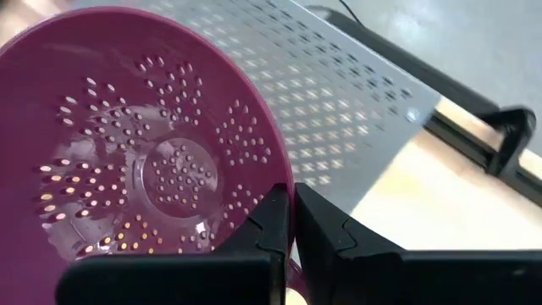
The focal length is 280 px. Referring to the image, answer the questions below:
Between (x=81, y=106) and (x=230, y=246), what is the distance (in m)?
0.133

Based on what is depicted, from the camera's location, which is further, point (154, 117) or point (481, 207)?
point (481, 207)

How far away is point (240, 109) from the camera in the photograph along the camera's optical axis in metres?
0.130

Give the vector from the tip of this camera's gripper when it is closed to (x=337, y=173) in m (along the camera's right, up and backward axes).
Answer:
(0.041, 0.002, -0.103)

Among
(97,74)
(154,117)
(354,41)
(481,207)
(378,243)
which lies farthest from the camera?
(481,207)

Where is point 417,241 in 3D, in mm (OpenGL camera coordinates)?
(174, -107, -325)

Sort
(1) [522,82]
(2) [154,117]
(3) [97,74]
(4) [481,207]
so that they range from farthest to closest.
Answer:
(1) [522,82] → (4) [481,207] → (2) [154,117] → (3) [97,74]

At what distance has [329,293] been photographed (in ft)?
0.214

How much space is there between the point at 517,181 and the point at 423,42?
1.009 m

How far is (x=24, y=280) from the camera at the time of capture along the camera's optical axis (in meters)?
0.133

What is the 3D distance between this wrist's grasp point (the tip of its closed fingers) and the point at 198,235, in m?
0.081

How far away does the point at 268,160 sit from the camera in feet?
0.418

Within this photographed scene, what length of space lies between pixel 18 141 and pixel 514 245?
447 mm

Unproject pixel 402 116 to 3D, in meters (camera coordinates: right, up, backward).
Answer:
(0.097, 0.026, -0.202)

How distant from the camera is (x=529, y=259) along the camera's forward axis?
3.5 centimetres

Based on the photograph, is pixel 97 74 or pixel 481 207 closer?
pixel 97 74

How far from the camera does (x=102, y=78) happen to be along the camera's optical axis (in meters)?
0.138

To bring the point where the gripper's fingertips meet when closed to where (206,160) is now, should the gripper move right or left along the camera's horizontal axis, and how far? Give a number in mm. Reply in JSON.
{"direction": "left", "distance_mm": 47}

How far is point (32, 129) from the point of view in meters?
0.137

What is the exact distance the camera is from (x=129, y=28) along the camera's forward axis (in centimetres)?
11.2

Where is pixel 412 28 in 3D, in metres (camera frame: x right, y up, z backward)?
(0.583, 0.504, -1.121)

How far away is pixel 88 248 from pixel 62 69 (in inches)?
3.88

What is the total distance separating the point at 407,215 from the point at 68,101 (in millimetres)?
342

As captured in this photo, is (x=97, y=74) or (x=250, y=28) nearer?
(x=97, y=74)

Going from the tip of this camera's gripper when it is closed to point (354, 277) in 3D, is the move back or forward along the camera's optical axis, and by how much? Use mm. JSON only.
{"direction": "back", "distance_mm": 58}

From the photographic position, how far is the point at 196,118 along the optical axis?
0.149 metres

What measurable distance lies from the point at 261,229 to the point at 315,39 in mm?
185
